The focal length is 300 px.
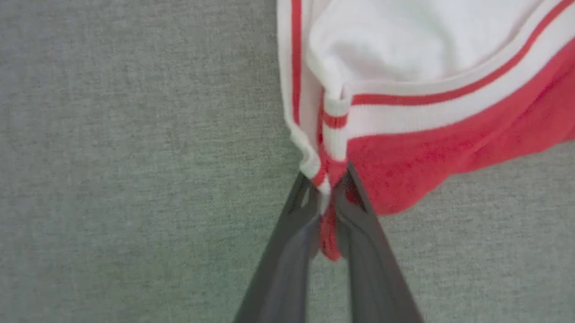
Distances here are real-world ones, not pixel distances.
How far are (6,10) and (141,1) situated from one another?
56mm

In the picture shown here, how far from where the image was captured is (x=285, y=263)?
0.068 meters

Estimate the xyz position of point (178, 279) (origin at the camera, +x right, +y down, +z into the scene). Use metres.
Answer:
(-0.041, 0.045, 0.120)

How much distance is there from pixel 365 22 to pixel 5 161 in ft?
0.481

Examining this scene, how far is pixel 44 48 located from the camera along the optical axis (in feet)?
0.384

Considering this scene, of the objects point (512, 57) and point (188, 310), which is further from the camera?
point (188, 310)

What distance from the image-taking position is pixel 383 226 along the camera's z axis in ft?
0.364

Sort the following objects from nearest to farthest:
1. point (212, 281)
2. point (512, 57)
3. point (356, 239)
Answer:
point (356, 239)
point (512, 57)
point (212, 281)

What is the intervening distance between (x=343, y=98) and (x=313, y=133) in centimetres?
1.7

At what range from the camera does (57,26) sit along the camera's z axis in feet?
0.380

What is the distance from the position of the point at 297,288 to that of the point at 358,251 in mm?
16

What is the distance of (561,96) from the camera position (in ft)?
0.320

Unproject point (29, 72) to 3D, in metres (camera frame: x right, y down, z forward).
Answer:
(-0.098, -0.034, 0.118)

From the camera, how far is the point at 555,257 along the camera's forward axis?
10.9 cm

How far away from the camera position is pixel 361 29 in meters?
0.099

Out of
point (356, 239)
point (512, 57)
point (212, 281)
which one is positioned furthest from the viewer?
point (212, 281)

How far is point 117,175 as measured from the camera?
11.8 centimetres

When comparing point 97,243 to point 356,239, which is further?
point 97,243

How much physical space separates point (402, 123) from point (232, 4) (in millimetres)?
75

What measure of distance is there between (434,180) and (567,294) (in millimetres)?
78

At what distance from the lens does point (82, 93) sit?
11.7 cm

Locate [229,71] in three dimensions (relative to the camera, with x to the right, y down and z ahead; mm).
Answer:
(-21, -33, 111)

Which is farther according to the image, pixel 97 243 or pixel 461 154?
pixel 97 243
